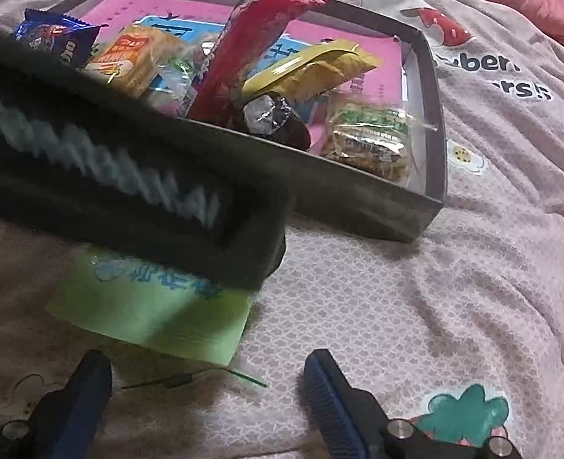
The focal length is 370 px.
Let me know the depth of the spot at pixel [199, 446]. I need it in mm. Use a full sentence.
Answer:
The depth of the spot at pixel [199, 446] is 101 mm.
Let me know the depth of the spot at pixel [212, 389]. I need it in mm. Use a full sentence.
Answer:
The depth of the spot at pixel [212, 389] is 117 mm.
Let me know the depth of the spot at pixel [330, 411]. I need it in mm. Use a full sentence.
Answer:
The depth of the spot at pixel [330, 411] is 93 mm.
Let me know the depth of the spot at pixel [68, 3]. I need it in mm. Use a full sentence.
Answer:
The depth of the spot at pixel [68, 3] is 241 mm.
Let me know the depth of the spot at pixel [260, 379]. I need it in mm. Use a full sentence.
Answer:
The depth of the spot at pixel [260, 379] is 122 mm.
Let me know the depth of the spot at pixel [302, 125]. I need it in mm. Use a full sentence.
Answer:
The depth of the spot at pixel [302, 125] is 157 mm.
